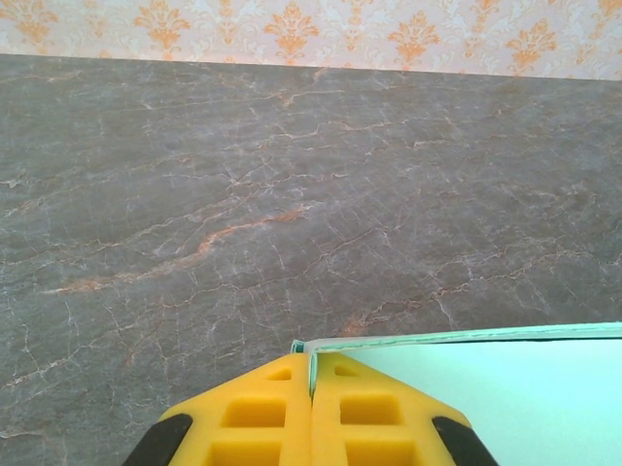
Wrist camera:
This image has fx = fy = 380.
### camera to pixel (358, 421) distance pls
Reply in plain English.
The estimated depth of pixel (358, 421) from the camera is 3 in.

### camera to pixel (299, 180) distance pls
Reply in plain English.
The estimated depth of pixel (299, 180) from the camera is 12 in.

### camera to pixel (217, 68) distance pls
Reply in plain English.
The estimated depth of pixel (217, 68) from the camera is 17 in.

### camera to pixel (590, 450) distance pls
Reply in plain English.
The estimated depth of pixel (590, 450) from the camera is 5 in.

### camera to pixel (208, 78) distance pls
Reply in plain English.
The estimated depth of pixel (208, 78) from the camera is 16 in.

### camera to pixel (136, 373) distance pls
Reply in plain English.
The estimated depth of pixel (136, 373) from the camera is 8 in.

